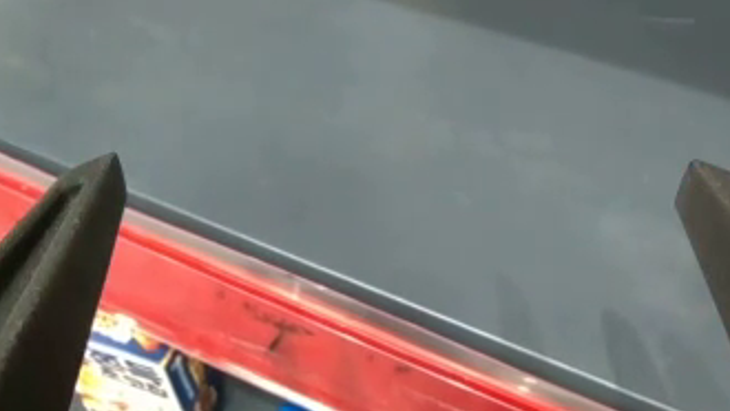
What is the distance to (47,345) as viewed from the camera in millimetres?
91

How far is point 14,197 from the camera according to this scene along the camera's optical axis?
0.253 metres

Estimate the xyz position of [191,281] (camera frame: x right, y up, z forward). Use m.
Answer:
(-0.057, -0.025, 0.239)

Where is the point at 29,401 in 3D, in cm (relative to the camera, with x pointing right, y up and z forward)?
(-3.9, -2.3, 8.5)

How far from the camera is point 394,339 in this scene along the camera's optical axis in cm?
21.8

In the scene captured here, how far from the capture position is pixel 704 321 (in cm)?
22.0

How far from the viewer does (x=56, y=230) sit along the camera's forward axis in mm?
101

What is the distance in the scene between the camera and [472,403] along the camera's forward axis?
21.3 cm

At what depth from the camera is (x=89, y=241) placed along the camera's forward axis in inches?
4.24

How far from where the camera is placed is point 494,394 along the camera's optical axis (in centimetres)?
20.9

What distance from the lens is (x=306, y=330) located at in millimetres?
227

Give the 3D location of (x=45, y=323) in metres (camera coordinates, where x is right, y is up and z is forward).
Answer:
(-0.040, -0.015, 0.090)
